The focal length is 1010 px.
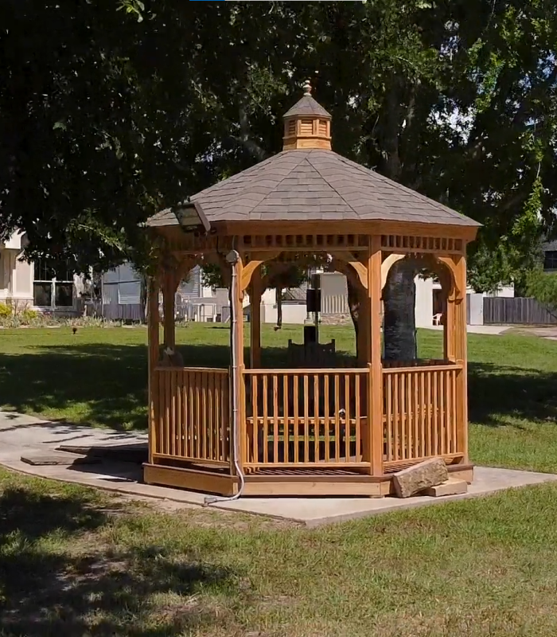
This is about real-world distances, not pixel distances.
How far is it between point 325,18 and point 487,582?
920 cm

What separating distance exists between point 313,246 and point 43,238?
351cm

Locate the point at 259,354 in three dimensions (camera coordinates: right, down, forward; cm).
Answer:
(-24, 44, 1230)

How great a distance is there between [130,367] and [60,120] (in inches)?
612

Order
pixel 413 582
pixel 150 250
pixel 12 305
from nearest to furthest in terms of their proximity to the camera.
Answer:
1. pixel 413 582
2. pixel 150 250
3. pixel 12 305

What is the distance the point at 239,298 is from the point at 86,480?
2.61 m

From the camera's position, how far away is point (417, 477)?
9250 mm

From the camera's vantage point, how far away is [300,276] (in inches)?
664

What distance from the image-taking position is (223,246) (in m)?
9.45

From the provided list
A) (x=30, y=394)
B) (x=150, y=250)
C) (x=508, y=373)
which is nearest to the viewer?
(x=150, y=250)

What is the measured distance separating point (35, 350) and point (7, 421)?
34.6 ft

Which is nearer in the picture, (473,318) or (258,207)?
(258,207)

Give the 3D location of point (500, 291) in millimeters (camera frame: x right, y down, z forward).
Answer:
(12709, -1569, 58000)

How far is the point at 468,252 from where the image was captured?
17.5 meters

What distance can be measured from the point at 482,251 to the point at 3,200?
15.3 m

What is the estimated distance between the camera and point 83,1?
5984 mm

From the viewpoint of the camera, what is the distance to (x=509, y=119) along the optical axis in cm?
1434

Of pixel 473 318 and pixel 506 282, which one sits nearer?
pixel 506 282

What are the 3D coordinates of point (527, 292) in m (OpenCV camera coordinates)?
(9.88, -1.02, 40.19)

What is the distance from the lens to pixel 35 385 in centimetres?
1877

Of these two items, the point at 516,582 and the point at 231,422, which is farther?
the point at 231,422

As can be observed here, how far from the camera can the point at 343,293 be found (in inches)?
1806

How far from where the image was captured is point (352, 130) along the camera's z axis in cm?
1478
